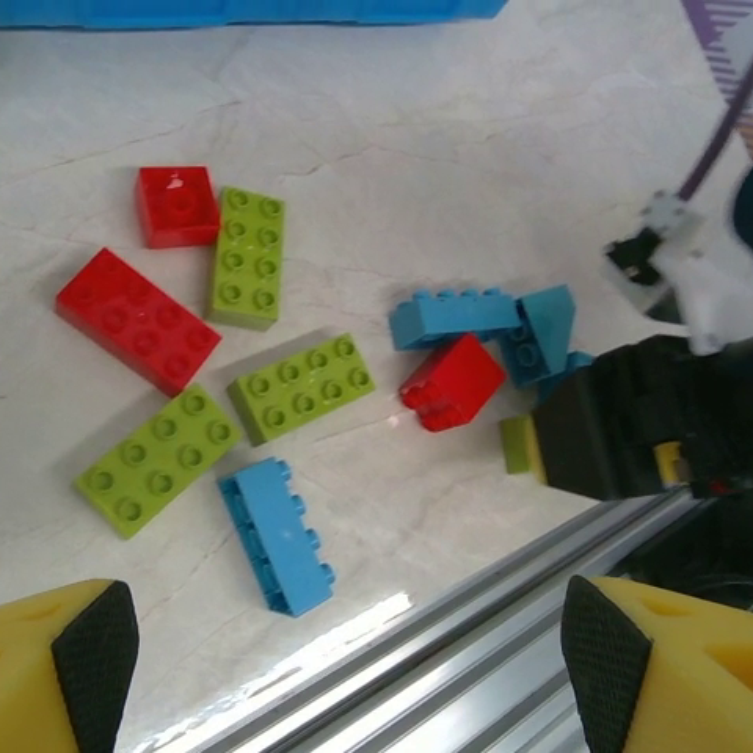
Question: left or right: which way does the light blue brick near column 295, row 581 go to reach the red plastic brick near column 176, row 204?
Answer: Left.

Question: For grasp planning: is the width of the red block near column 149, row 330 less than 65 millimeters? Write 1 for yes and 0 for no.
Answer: 1

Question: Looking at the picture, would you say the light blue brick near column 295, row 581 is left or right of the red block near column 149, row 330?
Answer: Right.

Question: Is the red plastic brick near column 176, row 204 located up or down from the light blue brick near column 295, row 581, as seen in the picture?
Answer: Up.

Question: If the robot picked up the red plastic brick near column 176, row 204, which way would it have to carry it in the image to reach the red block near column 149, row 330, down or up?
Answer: Down.

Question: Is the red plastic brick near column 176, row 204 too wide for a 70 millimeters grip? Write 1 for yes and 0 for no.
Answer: 0

